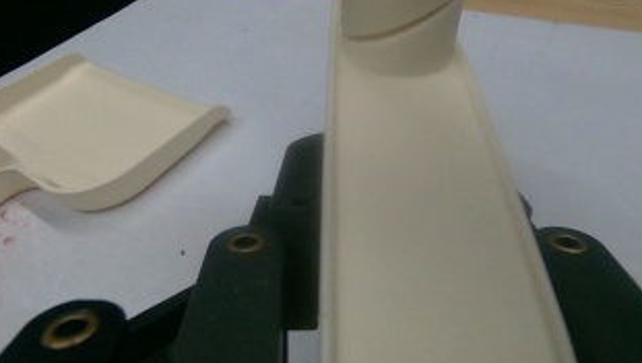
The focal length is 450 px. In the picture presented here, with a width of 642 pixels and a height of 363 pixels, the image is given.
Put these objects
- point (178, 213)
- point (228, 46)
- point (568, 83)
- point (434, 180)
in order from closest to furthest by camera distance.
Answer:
point (434, 180) < point (178, 213) < point (568, 83) < point (228, 46)

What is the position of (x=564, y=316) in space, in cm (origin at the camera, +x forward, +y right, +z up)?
(6.1, 3.3, -1.9)

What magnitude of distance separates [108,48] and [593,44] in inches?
14.97

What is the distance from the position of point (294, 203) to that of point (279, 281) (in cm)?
2.3

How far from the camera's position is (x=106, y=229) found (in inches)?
9.37

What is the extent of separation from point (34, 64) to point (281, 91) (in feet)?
0.807

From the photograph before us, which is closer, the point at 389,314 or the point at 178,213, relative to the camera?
the point at 389,314

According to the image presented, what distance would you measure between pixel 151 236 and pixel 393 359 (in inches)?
7.59

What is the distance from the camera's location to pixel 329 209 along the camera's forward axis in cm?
7.8

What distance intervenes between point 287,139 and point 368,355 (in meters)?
0.211

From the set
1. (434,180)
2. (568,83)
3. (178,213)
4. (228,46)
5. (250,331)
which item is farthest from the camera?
(228,46)

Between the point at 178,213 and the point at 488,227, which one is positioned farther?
the point at 178,213

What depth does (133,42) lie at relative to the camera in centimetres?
39.2

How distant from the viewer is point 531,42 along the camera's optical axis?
0.971 feet

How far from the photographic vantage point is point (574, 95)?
0.251 meters

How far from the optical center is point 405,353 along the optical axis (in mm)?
62

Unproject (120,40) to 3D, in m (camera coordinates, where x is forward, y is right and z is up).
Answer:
(0.398, -0.176, 0.125)

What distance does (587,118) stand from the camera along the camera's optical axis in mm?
236

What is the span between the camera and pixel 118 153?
0.922 ft

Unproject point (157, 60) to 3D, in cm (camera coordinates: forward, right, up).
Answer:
(36.1, -13.0, 9.7)

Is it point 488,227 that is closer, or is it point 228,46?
point 488,227

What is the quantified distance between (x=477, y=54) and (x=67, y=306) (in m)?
0.290

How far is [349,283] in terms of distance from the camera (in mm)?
70
